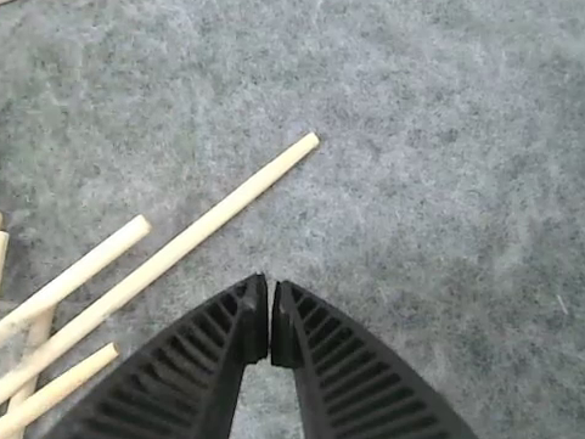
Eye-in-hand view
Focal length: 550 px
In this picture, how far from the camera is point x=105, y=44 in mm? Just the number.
196
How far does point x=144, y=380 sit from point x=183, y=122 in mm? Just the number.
105
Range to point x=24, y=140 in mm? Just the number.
189
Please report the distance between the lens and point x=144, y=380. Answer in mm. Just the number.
95
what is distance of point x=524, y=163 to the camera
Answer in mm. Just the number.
157
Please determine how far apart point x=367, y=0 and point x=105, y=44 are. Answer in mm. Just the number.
94
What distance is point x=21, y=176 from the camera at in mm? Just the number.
185
